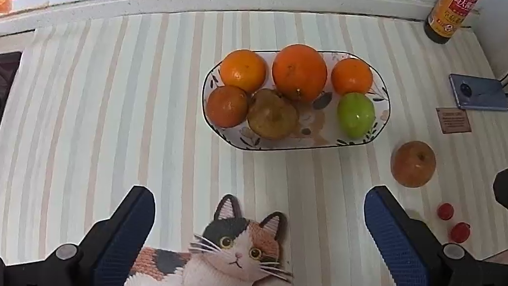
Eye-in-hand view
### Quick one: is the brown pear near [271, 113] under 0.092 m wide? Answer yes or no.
yes

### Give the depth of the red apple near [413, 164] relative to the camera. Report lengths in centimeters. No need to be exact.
36 cm

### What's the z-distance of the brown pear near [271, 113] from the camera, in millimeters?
368 mm

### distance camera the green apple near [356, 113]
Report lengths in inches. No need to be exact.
15 in

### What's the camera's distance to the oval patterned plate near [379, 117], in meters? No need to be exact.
0.42 m

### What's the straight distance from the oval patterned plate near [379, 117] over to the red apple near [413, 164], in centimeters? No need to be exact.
9 cm

